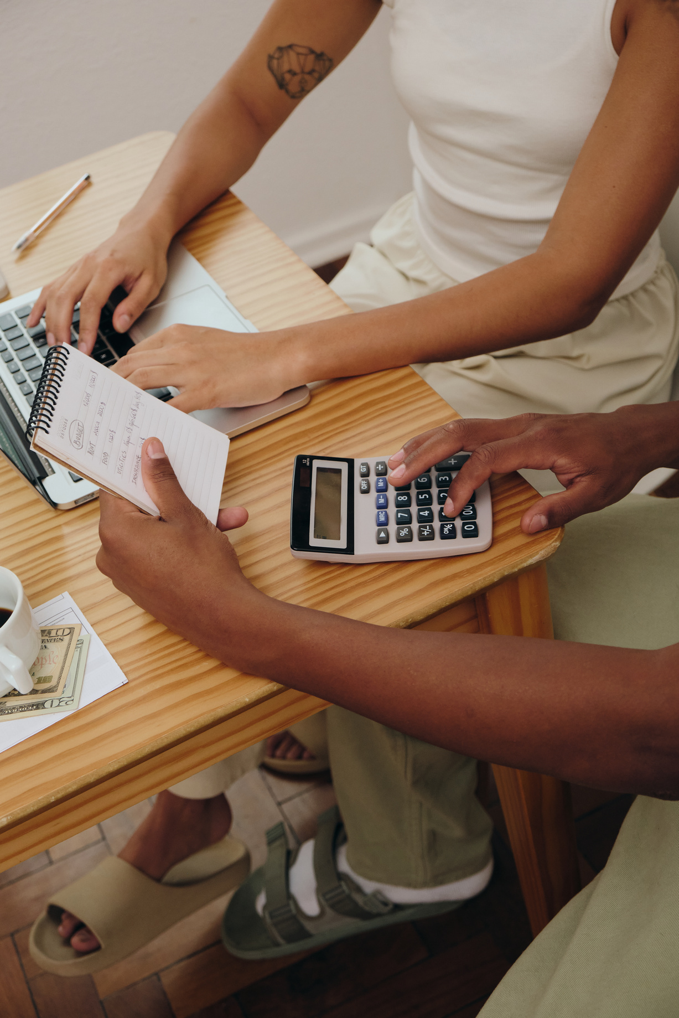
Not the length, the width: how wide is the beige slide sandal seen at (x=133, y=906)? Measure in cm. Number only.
9.0
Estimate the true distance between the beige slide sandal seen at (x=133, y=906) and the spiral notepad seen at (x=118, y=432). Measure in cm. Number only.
54.2
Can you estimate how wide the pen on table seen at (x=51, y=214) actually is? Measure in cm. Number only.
1.0
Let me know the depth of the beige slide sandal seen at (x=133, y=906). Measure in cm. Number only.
110.9
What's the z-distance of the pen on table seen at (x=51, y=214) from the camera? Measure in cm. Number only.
111.2
